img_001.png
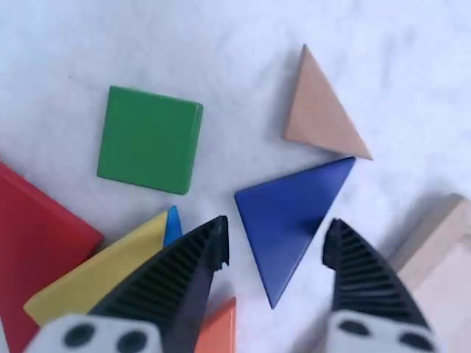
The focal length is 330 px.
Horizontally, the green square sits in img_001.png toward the left.
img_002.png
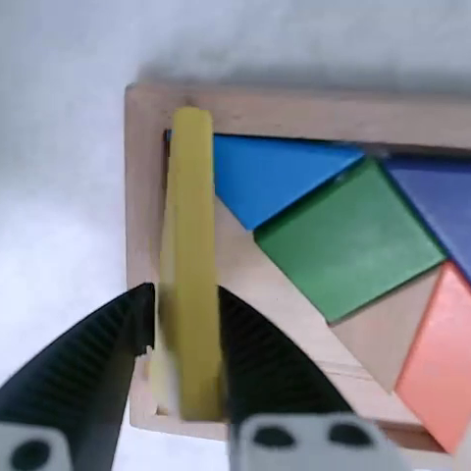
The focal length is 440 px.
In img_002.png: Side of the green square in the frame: right.
